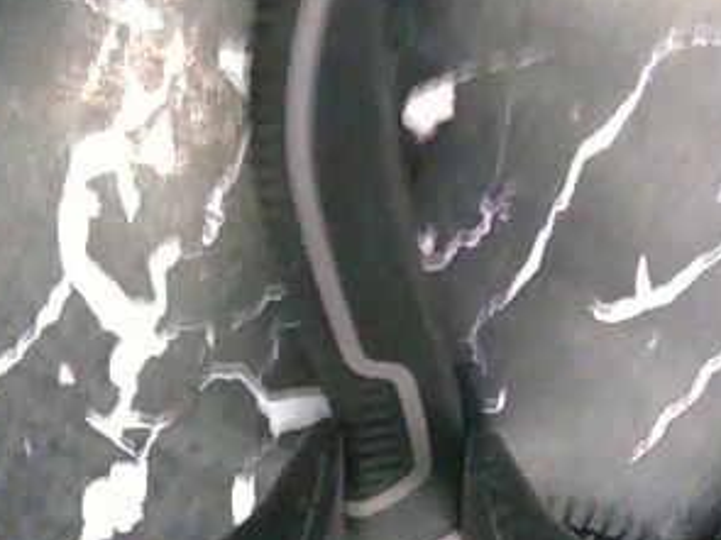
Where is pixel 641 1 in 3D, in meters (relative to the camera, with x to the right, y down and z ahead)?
(0.032, -0.031, 0.121)

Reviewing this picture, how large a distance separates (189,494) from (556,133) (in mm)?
76

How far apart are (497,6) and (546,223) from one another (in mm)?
29

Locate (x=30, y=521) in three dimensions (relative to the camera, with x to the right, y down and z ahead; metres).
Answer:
(-0.049, 0.038, 0.161)

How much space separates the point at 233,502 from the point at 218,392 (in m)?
0.02

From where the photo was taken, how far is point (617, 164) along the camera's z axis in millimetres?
131

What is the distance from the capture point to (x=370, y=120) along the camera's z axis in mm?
124

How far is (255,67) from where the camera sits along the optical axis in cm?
12.5

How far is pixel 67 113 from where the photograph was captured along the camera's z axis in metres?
0.13

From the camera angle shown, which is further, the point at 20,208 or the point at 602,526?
the point at 602,526

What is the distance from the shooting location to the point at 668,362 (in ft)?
0.47

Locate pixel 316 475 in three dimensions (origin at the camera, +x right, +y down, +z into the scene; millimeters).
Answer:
(-5, 23, 120)

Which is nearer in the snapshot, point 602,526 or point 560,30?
point 560,30

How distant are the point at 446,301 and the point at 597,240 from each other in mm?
21

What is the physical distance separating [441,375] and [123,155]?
0.05m

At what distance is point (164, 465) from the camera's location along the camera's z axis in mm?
155

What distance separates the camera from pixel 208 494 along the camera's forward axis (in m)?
0.16

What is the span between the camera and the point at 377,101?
12.4 centimetres

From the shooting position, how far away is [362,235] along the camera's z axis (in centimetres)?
12.9
